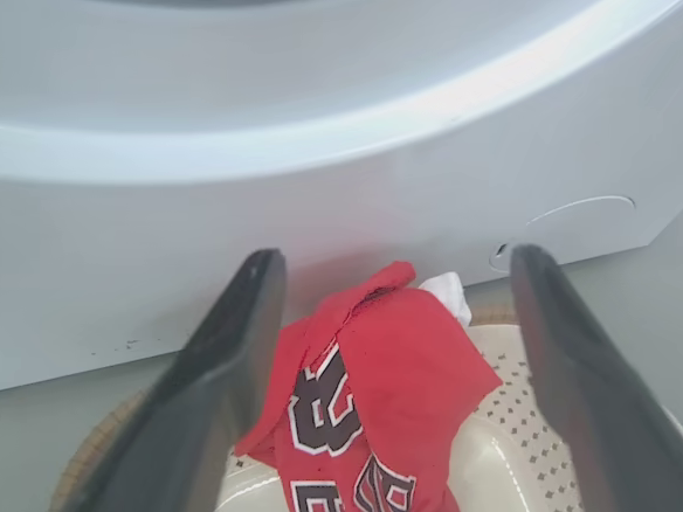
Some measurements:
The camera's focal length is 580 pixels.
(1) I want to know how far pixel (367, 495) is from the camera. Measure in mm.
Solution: 325 mm from the camera.
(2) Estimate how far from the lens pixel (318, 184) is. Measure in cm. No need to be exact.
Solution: 29 cm, roughly.
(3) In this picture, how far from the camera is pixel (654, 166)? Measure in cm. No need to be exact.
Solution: 35 cm, roughly.
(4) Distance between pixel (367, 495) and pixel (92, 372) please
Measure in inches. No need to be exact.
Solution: Estimated: 10 in.
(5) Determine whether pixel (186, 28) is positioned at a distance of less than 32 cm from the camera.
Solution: Yes.
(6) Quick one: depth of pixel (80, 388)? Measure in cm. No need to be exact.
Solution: Around 47 cm.
